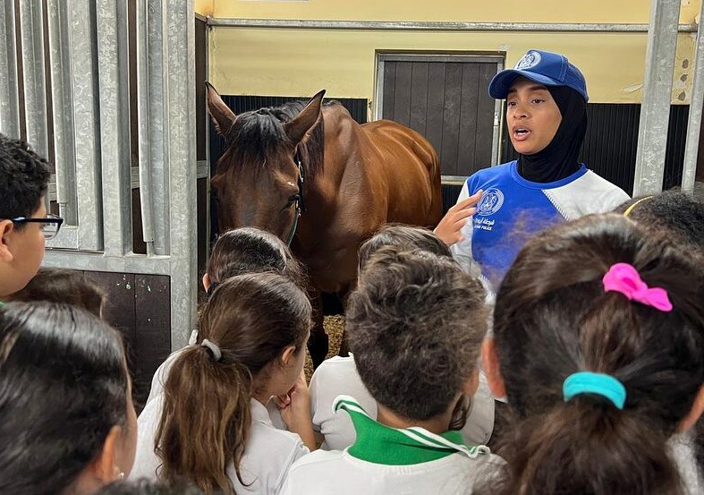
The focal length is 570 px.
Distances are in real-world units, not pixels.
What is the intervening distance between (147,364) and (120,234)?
361mm

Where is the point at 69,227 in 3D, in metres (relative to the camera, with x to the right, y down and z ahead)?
(-0.74, -0.05, 1.52)

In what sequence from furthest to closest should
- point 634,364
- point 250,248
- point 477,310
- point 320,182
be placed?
1. point 320,182
2. point 250,248
3. point 477,310
4. point 634,364

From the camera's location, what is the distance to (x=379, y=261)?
875 millimetres

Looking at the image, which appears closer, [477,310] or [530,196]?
[477,310]

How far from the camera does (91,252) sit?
152 centimetres

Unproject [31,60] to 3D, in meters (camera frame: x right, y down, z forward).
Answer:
(-0.85, -0.50, 1.52)

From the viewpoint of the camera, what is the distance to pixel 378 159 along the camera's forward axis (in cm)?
265

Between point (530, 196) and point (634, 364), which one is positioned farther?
point (530, 196)

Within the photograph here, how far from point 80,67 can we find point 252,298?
3.00 feet

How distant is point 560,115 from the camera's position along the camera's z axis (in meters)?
1.32

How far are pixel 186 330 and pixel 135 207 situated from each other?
6.00ft

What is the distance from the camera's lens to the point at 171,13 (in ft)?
4.60

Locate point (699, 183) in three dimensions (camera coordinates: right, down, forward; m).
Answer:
(2.10, -0.38, 3.33)

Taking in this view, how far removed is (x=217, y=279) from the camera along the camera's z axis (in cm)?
123

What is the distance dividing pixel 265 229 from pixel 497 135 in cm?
268

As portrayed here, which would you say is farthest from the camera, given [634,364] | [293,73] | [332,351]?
[293,73]

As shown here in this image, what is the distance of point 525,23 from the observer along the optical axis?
360 centimetres

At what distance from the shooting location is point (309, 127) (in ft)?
6.21

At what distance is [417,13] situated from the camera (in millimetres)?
3888

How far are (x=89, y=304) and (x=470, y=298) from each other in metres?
0.90

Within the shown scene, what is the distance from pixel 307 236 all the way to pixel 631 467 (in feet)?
6.13

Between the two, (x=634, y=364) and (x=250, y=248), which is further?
(x=250, y=248)
